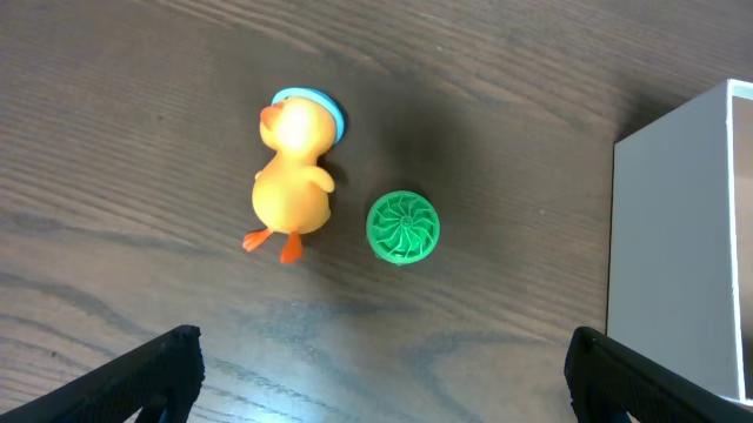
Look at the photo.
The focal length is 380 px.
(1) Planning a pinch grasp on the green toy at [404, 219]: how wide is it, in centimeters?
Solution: 5.1 cm or so.
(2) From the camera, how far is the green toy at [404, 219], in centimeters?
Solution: It's 26.5 cm away.
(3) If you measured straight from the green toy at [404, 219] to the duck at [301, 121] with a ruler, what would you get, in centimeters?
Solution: Best guess: 9.5 cm.
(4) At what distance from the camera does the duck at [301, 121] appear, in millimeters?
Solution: 255 mm from the camera.
